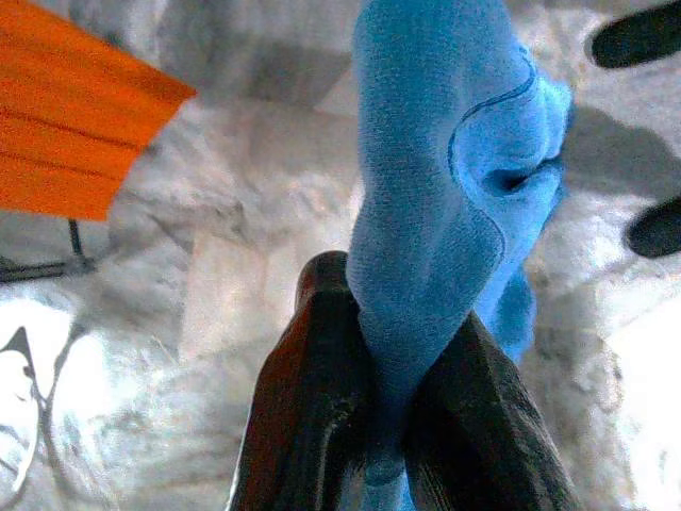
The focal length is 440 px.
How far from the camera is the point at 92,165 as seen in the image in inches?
30.10

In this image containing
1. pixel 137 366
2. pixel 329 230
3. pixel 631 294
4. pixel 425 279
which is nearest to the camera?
pixel 425 279

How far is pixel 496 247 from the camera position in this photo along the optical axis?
2.52 inches

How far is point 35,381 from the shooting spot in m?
1.27

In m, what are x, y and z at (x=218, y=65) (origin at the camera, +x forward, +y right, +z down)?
(0.868, -0.254, -0.382)

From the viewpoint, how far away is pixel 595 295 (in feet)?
2.07

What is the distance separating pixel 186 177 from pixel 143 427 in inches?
25.37

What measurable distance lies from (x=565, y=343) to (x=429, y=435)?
0.68 metres

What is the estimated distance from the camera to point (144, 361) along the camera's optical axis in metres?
1.05

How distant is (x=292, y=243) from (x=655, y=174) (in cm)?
58.6

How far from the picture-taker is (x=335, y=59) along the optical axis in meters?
0.77

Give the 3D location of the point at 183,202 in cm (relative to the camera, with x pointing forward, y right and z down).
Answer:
(93.0, -34.8, -11.1)

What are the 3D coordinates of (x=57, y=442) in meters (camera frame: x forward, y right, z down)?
(1.262, -0.844, 0.554)

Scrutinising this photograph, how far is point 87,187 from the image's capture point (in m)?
0.78

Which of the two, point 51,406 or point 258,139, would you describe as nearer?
point 258,139

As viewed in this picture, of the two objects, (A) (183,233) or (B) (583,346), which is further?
(A) (183,233)

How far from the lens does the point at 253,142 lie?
0.84 metres

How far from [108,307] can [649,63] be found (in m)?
1.20

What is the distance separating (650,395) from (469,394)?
72.2cm

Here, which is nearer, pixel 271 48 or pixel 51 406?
pixel 271 48

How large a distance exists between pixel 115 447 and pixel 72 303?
40.0 cm

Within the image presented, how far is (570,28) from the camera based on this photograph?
2.047ft

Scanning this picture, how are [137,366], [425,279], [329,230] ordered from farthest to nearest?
[137,366], [329,230], [425,279]
